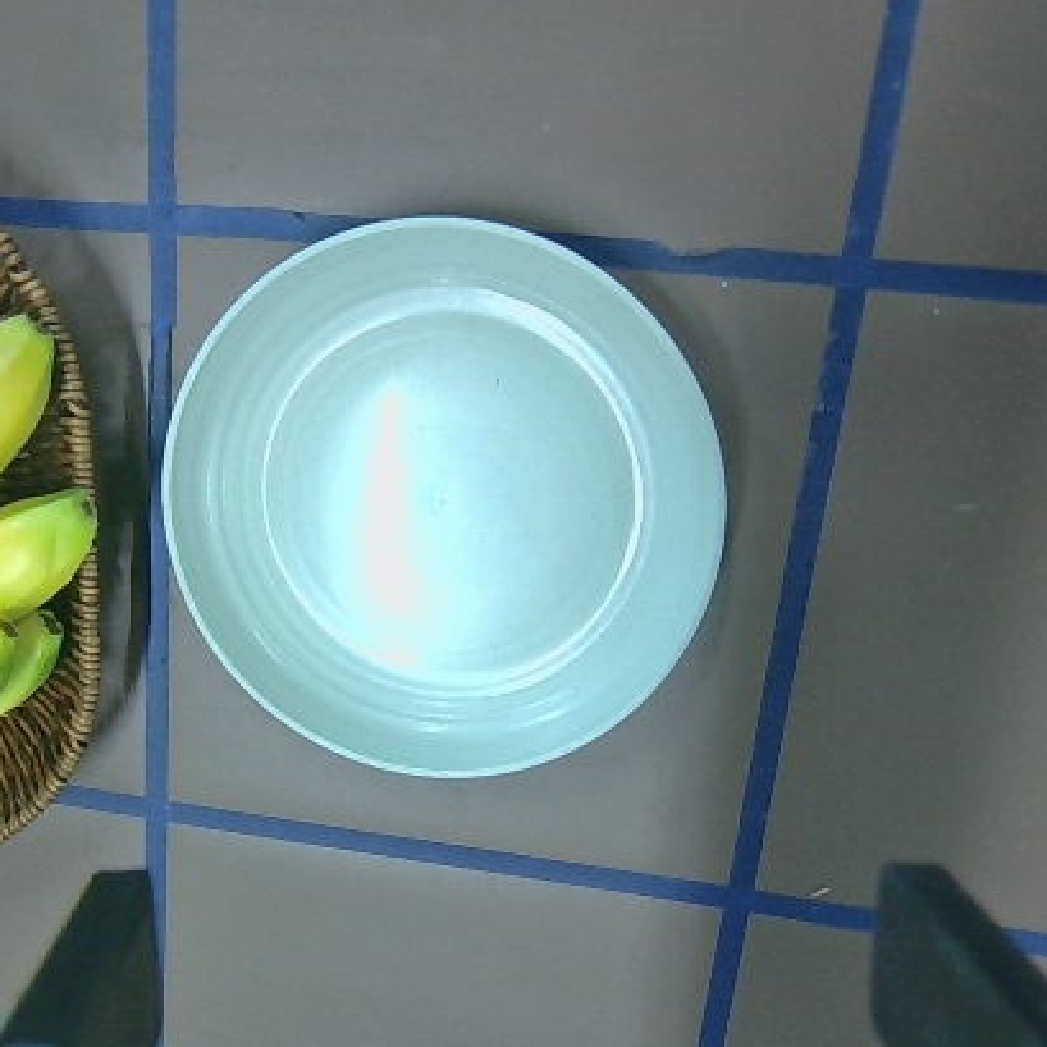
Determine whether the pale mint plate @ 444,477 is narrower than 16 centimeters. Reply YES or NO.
NO

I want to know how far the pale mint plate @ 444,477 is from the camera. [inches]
The pale mint plate @ 444,477 lies at roughly 16.8 inches from the camera.

